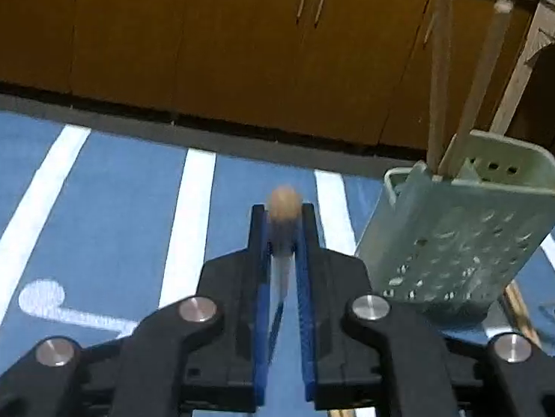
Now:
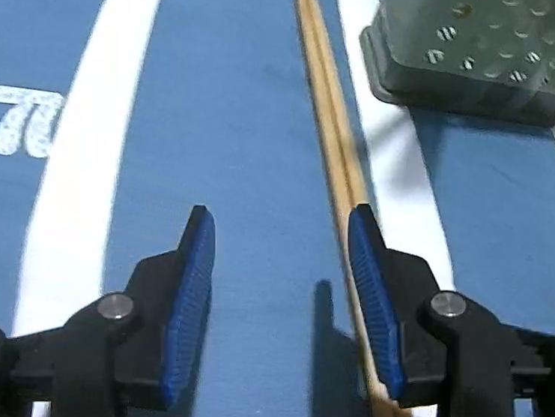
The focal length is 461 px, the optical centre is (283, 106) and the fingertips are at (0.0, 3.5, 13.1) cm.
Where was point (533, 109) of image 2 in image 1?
[465, 312]
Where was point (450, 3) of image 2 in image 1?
[395, 265]
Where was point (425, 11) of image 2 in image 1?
[380, 270]
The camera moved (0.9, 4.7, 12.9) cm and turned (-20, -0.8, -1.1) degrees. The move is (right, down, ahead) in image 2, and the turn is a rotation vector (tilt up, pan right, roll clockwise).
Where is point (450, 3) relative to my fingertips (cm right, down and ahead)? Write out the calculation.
Match in image 1: (395, 265)
Lens distortion: too large to triangulate
Estimated depth ≈ 18.5 cm
Right of the camera ≈ 7.2 cm
Down from the camera ≈ -4.4 cm
Offset = (right, down, depth) − fingertips = (7.2, -4.4, 18.5) − (0.0, 3.5, 13.1) = (7.2, -7.9, 5.4) cm
Between the fingers? no
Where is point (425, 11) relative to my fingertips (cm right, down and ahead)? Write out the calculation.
Match in image 1: (380, 270)
Lens distortion: too large to triangulate
Estimated depth ≈ 19.3 cm
Right of the camera ≈ 6.2 cm
Down from the camera ≈ -4.2 cm
Offset = (right, down, depth) − fingertips = (6.2, -4.2, 19.3) − (0.0, 3.5, 13.1) = (6.2, -7.7, 6.2) cm
Between the fingers? no
